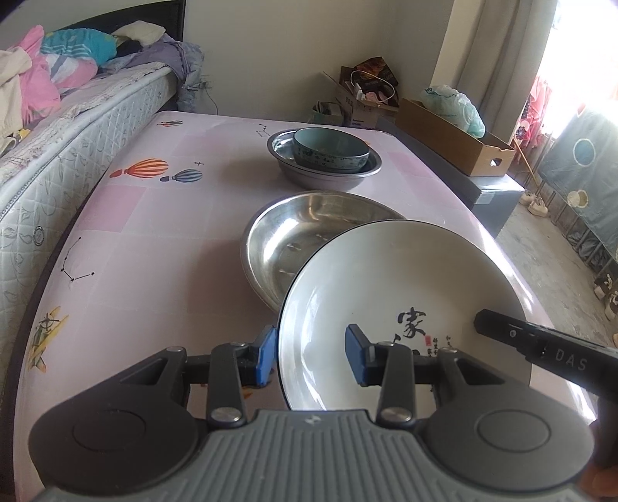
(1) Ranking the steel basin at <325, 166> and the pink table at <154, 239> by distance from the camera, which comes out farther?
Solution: The steel basin
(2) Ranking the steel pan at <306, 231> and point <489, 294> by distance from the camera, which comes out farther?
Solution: The steel pan at <306, 231>
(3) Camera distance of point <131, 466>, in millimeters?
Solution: 38 mm
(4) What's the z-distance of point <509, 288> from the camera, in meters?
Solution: 0.176 m
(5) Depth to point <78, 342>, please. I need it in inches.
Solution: 7.2 in
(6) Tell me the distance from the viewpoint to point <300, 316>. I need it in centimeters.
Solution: 16.6 cm
